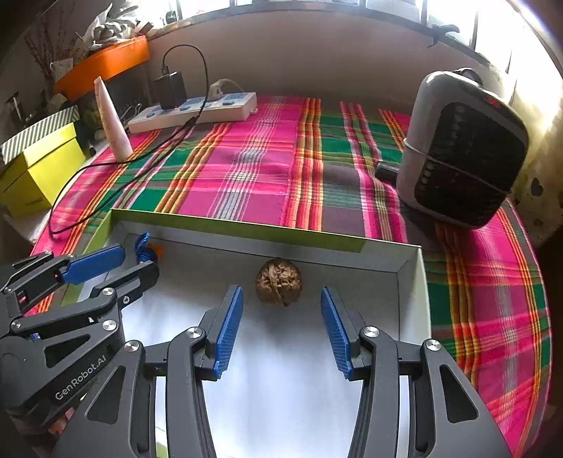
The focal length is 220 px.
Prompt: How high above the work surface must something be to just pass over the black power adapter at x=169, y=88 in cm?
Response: 8.9cm.

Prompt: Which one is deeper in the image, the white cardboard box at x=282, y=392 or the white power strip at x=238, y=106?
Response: The white power strip.

